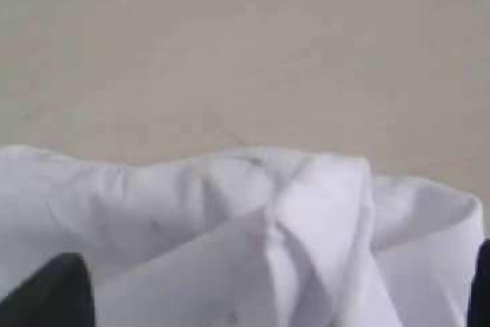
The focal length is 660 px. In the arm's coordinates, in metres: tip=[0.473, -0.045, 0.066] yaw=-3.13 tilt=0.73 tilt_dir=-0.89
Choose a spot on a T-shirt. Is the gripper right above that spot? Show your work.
T-shirt: pixel (292, 227)
Spot straight below the gripper: (375, 290)
Offset right in the picture ≈ -0.017 m
Offset up in the picture ≈ 0.015 m
Picture right, in the arm's axes = (cos(yaw), sin(yaw)) = (cos(-3.13), sin(-3.13)) = (-1.000, -0.012)
Picture up, in the arm's axes = (-sin(yaw), cos(yaw)) = (0.012, -1.000)
Move = offset right × picture right + offset up × picture up = -0.017 × (-1.000, -0.012) + 0.015 × (0.012, -1.000) = (0.017, -0.015) m
Goal = tip + move = (0.473, -0.045) + (0.017, -0.015) = (0.490, -0.060) m
Distance to move = √(0.017² + (-0.015)²) = 0.023 m
Lined up (within 0.02 m)? 0.023 ≥ 0.02, so no
